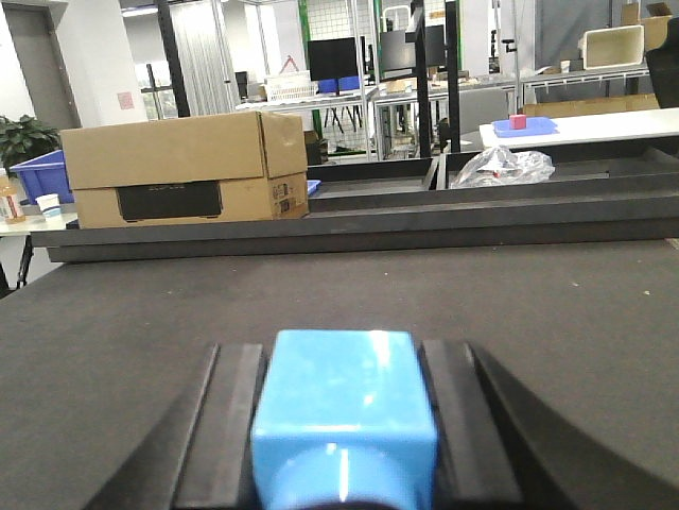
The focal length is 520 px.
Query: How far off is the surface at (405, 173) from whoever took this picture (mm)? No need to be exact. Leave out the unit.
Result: 1776
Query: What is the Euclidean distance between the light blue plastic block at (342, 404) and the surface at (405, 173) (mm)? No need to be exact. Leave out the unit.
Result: 1721
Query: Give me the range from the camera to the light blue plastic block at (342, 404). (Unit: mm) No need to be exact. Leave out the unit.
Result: 87
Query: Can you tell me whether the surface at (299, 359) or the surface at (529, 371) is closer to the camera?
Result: surface at (299, 359)
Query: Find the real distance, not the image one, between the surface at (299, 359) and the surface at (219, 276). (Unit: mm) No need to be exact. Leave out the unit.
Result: 935
